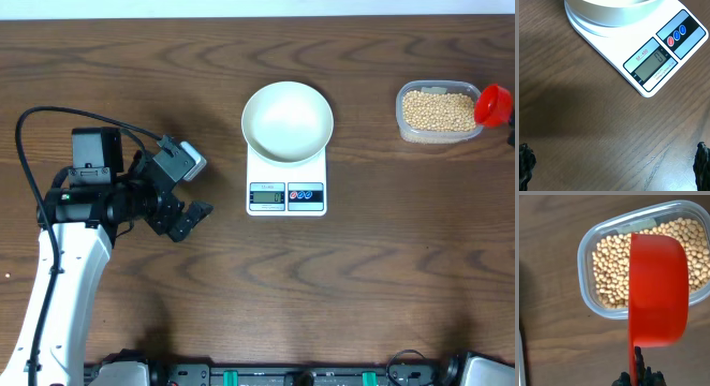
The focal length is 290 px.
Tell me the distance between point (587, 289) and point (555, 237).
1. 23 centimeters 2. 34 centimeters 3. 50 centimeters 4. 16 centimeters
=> 4.
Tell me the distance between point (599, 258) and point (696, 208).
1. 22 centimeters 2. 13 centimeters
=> 2.
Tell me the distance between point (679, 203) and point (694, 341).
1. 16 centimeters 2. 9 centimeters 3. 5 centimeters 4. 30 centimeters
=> 1.
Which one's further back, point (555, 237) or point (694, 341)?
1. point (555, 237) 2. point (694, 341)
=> 1.
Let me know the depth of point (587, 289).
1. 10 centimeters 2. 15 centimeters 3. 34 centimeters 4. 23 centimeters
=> 3.
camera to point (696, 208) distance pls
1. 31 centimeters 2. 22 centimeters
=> 1.
